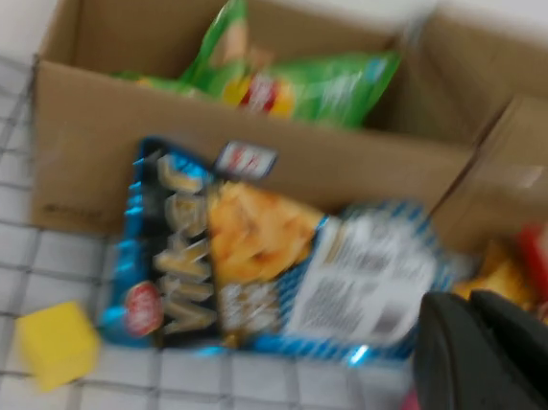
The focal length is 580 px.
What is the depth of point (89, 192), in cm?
43.1
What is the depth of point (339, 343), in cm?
43.4
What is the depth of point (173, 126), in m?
0.386
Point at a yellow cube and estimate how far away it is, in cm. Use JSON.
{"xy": [59, 338], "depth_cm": 36.5}
